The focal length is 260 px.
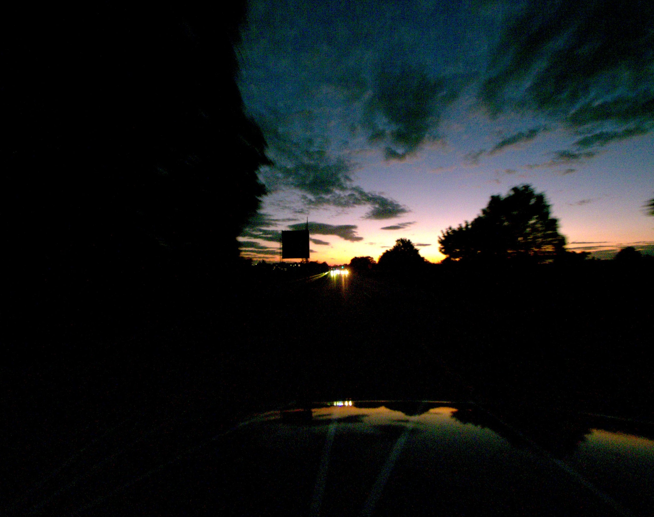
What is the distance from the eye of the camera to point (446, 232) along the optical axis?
4155cm

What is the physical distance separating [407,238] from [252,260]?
6929cm

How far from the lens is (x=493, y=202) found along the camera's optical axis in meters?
31.0

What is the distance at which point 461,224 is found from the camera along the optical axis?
39496 mm

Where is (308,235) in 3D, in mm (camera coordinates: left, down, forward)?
(2416, -2895, 33727)

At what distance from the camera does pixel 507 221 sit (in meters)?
29.1

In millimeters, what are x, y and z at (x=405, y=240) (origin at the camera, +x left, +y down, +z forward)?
(-24273, -5449, 77614)

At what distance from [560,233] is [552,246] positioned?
2170 mm

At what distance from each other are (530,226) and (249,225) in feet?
102

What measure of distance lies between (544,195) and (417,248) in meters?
49.0

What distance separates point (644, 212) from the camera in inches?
625

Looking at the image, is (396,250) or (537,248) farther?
(396,250)

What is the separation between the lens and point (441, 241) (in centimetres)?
4303

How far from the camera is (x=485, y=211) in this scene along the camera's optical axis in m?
31.6

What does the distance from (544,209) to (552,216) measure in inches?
49.7

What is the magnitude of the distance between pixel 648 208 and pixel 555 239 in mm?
15590

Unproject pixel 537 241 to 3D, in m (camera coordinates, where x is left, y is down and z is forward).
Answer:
(-22.77, -1.87, 26.58)

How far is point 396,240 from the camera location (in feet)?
258

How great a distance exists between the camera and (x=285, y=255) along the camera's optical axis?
34178mm
